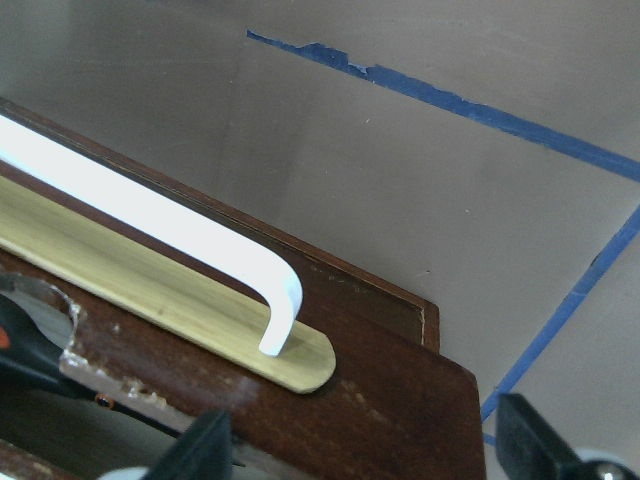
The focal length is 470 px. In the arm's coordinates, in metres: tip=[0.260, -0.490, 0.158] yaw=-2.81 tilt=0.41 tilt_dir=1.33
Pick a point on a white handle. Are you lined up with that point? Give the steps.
White handle: pixel (96, 185)
Going straight down, the gripper lands at: (356, 407)
Gap right in the picture: about -0.076 m
Gap up in the picture: about 0.079 m
Picture right, in the arm's axes = (cos(yaw), sin(yaw)) = (cos(-2.81), sin(-2.81)) = (-0.946, -0.326)
Picture up, in the arm's axes = (-sin(yaw), cos(yaw)) = (0.326, -0.946)
Move = gap right * picture right + gap up * picture up = -0.076 * (-0.946, -0.326) + 0.079 * (0.326, -0.946) = (0.098, -0.050) m
Goal = tip + move = (0.260, -0.490) + (0.098, -0.050) = (0.358, -0.540) m
Distance to move = sqrt(0.098^2 + (-0.050)^2) = 0.110 m
Lined up (within 0.02 m)? 0.110 >= 0.02, so no
